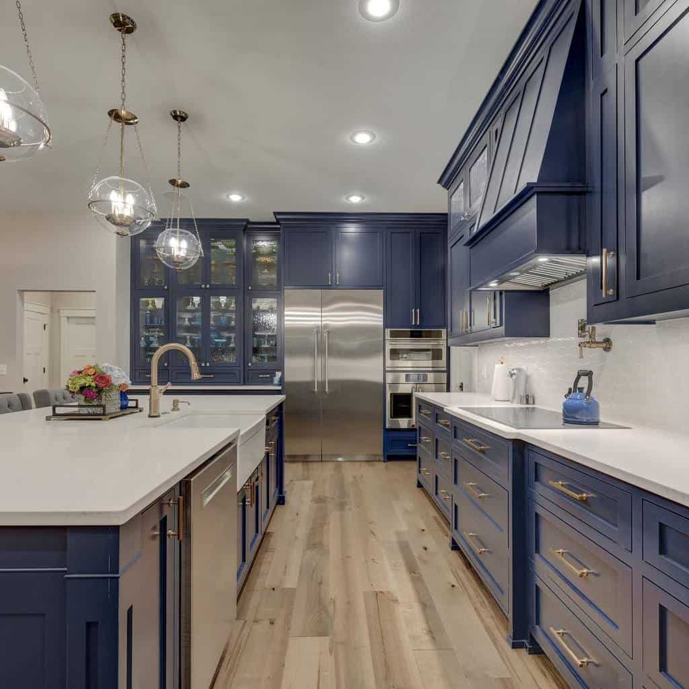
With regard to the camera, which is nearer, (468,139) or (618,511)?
(618,511)

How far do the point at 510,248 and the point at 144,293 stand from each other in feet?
14.3

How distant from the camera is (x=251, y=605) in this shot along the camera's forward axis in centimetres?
206

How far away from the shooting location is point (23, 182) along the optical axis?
3914mm

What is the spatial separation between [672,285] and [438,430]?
1995mm

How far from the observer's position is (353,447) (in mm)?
4801

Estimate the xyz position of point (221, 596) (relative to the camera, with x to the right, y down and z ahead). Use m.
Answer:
(-0.44, 0.90, 1.53)

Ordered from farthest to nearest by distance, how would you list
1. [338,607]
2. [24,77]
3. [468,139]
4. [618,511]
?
[468,139] → [24,77] → [338,607] → [618,511]

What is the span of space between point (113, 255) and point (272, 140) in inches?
117

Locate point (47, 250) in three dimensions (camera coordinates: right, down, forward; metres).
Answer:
(-3.51, -1.11, 5.04)

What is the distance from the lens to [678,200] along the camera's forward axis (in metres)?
1.28

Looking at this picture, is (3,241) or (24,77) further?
(3,241)

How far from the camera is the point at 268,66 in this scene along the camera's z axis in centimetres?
234

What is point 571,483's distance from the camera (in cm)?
145

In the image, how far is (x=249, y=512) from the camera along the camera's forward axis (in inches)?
88.2

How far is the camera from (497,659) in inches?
66.4

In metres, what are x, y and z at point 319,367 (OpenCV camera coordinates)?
(-0.28, 0.25, 4.78)

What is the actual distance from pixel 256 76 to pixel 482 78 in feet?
4.25

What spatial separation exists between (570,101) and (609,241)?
70 cm

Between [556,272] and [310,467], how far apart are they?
10.6 ft

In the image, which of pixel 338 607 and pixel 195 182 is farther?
pixel 195 182

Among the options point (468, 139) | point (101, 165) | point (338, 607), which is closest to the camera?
point (338, 607)

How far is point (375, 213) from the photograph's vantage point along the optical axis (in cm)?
485
